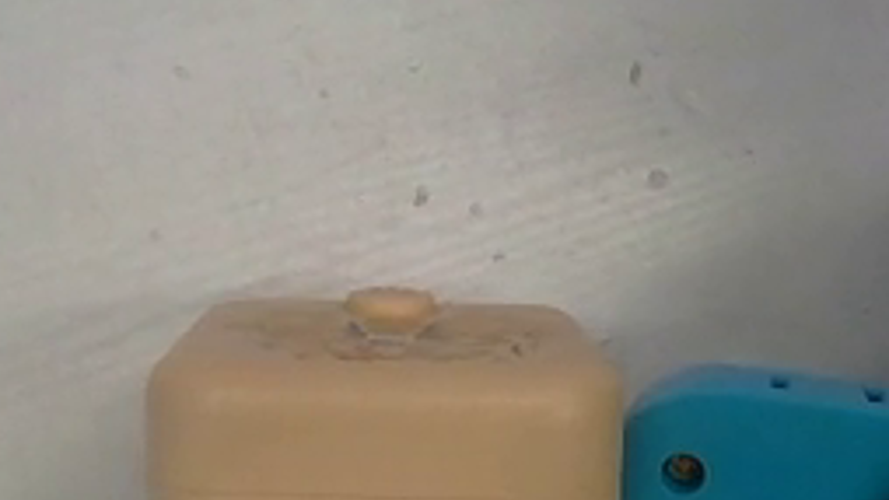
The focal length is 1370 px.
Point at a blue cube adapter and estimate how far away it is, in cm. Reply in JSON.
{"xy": [761, 470], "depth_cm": 18.1}
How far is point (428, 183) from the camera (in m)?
0.228
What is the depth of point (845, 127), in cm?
24.1
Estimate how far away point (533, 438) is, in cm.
15.5
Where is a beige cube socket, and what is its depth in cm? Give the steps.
Position in the image: (386, 417)
Edge pixels: (148, 421), (616, 482)
Apparent size = √((616 − 148)² + (482 − 421)²) = 472 px
Actual size ≈ 5.5 cm
Distance = focal length × actual size / apparent size = 1370 × 5.5 / 472 = 16.0 cm
